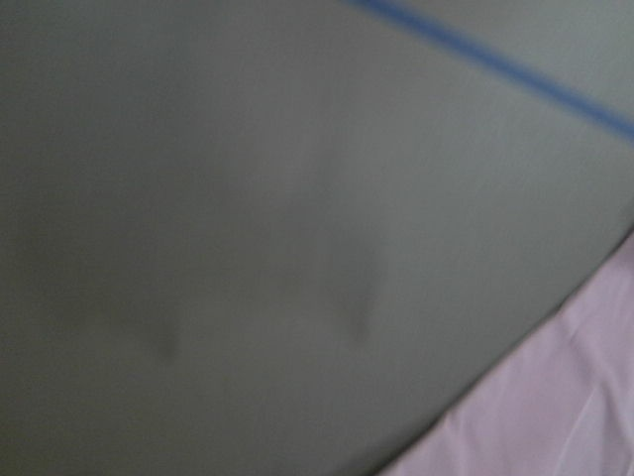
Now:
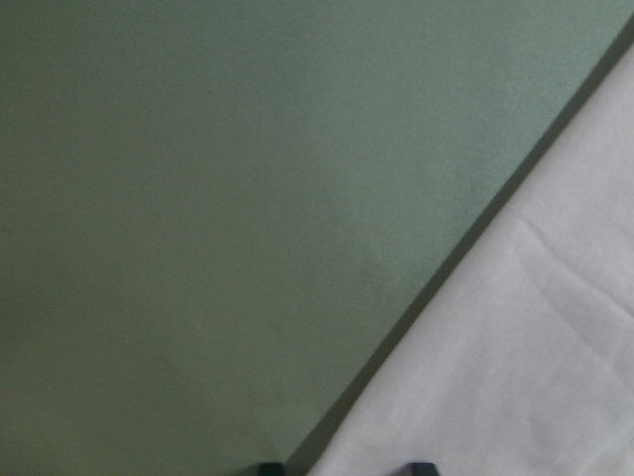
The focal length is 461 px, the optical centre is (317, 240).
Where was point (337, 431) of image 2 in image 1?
out of view
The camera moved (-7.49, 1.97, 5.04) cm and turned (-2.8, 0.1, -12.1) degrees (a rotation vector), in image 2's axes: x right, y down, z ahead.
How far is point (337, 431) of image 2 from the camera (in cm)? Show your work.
Match in image 1: out of view, so can't triangulate
Depth ≈ 15.0 cm
